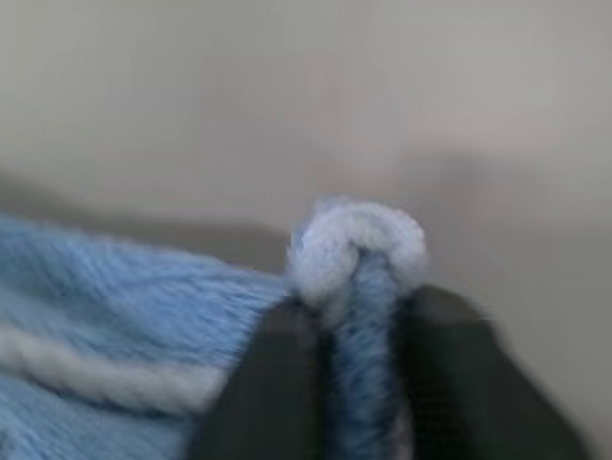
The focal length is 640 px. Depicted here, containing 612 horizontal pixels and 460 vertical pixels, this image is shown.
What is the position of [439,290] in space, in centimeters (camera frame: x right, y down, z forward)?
(1.8, 0.8, 8.5)

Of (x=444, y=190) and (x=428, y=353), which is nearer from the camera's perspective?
(x=428, y=353)

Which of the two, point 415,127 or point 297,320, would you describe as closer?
point 297,320

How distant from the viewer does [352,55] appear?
0.127m

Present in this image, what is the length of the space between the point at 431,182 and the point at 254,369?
0.058 meters

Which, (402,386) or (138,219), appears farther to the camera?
(138,219)

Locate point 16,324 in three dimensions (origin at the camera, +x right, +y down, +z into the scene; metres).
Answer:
(-0.048, 0.016, 0.103)

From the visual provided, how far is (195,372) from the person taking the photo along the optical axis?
98mm

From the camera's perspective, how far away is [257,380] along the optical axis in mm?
71

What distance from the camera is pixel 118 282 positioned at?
0.344 ft

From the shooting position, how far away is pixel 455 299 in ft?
0.264

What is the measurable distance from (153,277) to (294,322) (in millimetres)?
36

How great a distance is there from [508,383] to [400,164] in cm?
5.8

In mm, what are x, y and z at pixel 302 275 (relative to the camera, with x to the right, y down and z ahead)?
(0, 6, 86)

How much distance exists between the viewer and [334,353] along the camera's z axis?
0.084 m

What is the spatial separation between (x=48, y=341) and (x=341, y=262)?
5.1 centimetres

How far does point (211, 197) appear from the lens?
127 millimetres

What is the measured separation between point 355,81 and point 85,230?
62 millimetres

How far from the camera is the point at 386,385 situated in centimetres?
8.2

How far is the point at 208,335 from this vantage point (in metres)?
0.099

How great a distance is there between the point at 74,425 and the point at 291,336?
0.147 ft
